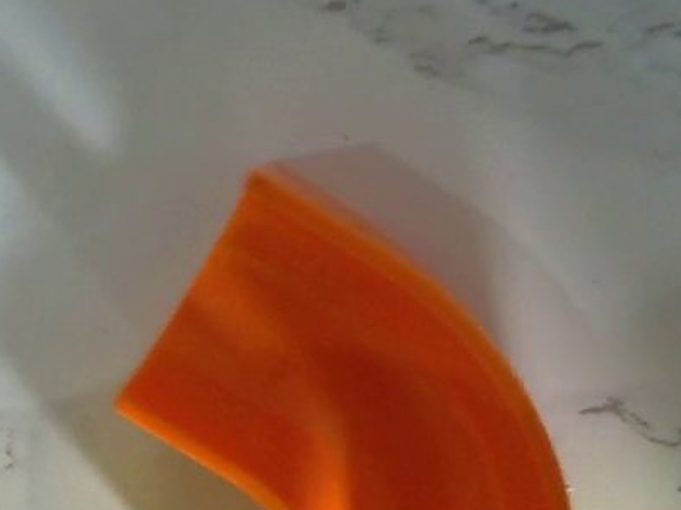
* **the orange arch lego located at [401, 459] range from camera (meters):** 0.086
* **the point at [538, 195] observed depth (meters):** 0.087
* **distance from camera to the point at [38, 7] (meters):** 0.082
* **the point at [414, 226] depth (from camera) (meters):** 0.087
* **the point at [567, 132] camera depth (meters):** 0.085
* **the point at [218, 284] depth estimate (meters):** 0.085
* **distance from camera to the point at [26, 149] (meters):** 0.085
